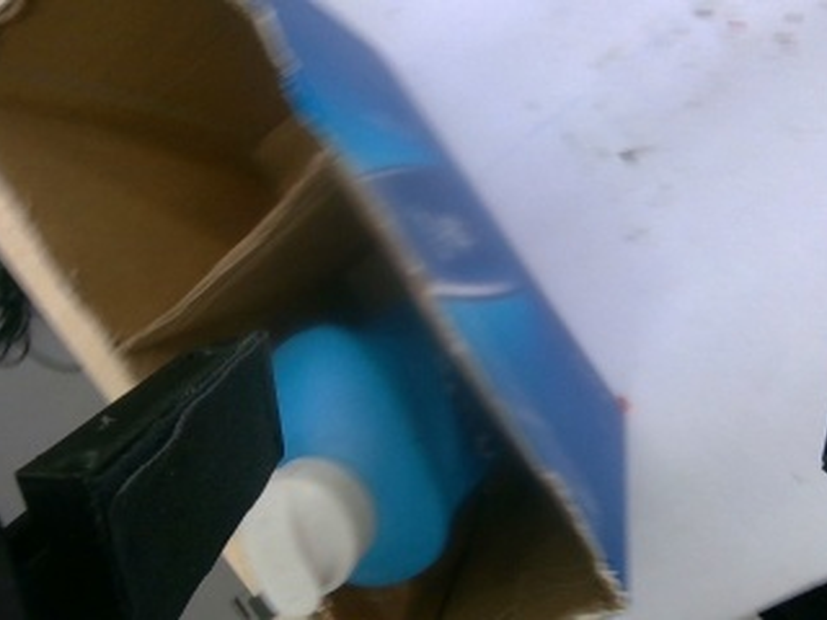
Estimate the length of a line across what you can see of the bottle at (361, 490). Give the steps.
Real size ≈ 7.7 cm
Endpoints: (308, 332), (393, 581)
Size in the image = √((393 - 308)² + (581 - 332)²) = 263 px
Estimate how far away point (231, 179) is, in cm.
29.4
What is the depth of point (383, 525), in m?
0.152
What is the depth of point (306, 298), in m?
0.277
